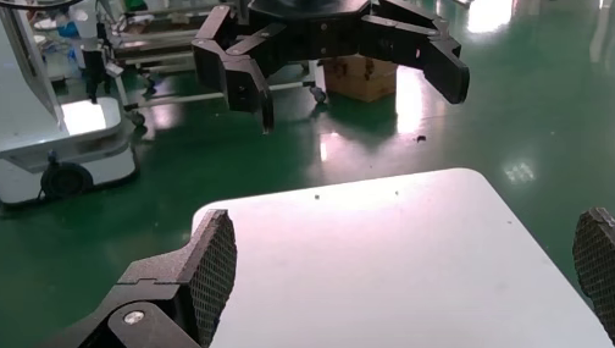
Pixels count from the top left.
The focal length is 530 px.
How far away from the viewer does the surface at (405,147) sit, in m? -> 2.47 metres.
closest to cam between the surface at (604,70) and the surface at (563,241)? -> The surface at (563,241).
From this vantage point, how far off is the surface at (596,68), in m? -> 3.03 metres.
For this image, determine the depth of the surface at (505,321). Answer in m. -> 0.65 metres.
How far is the surface at (466,128) to the surface at (596,82), in m? -> 0.96 metres.
What's the camera depth reading for the surface at (596,82), in m? -> 2.88 metres.
